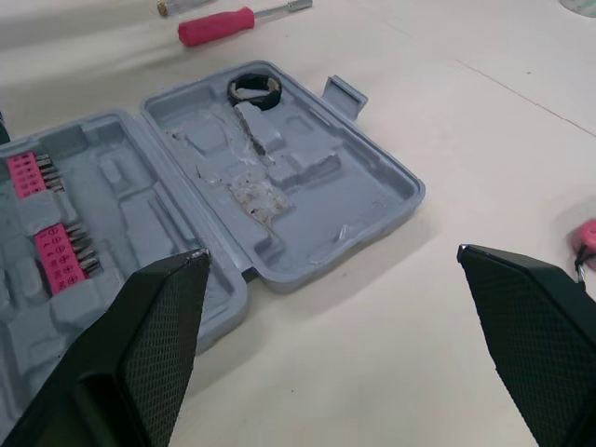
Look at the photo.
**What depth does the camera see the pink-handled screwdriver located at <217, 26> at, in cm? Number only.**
38.4

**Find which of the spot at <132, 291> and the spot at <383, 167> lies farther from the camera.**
spot at <383, 167>

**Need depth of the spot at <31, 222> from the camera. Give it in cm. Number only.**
21.3

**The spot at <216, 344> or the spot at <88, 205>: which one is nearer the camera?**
spot at <216, 344>

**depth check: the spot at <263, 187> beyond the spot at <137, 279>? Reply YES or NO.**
YES.

